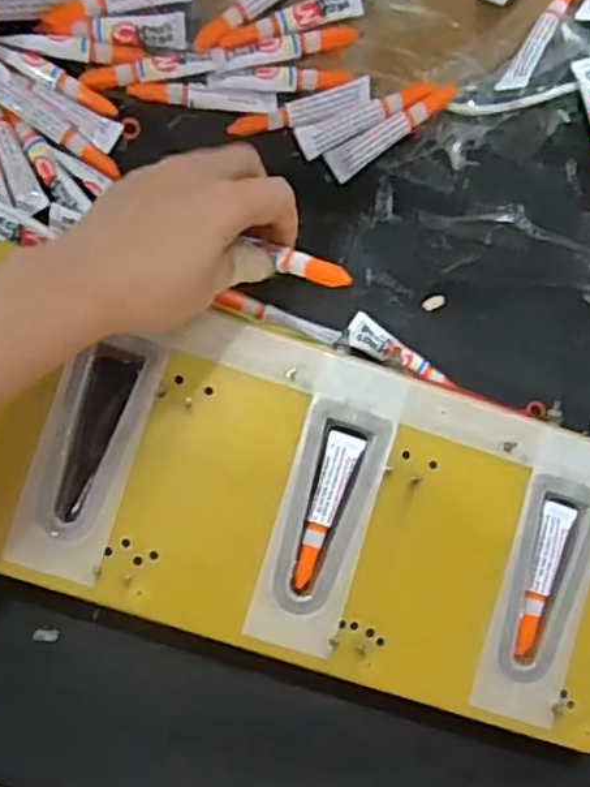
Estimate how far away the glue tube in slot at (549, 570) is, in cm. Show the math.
Edges: (563, 500), (522, 665)
Real size: about 9.7 cm
Apparent size = sqrt((563 - 522)^2 + (665 - 500)^2) = 170 px
Focal length: about 750 px
Distance = focal length * real size / apparent size = 750 * 9.7 / 170 = 42.8 cm
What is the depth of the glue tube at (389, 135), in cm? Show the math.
Edges: (327, 168), (455, 92)
Real size: about 9.1 cm
Apparent size = sqrt((455 - 327)^2 + (168 - 92)^2) = 149 px
Distance = focal length * real size / apparent size = 750 * 9.1 / 149 = 45.8 cm
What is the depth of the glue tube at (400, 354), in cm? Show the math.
Edges: (357, 312), (456, 387)
Real size: about 7.4 cm
Apparent size = sqrt((456 - 357)^2 + (387 - 312)^2) = 124 px
Distance = focal length * real size / apparent size = 750 * 7.4 / 124 = 44.8 cm
